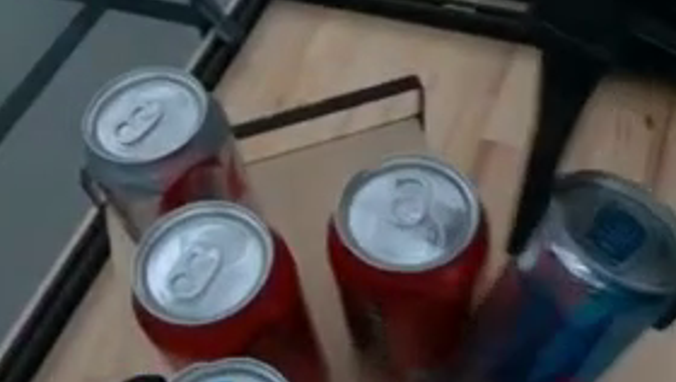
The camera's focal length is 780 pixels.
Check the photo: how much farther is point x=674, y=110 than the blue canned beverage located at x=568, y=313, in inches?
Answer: Approx. 16.0 inches.
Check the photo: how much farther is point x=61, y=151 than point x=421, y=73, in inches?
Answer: Approx. 45.2 inches.
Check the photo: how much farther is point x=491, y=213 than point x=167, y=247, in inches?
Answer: Approx. 12.3 inches.
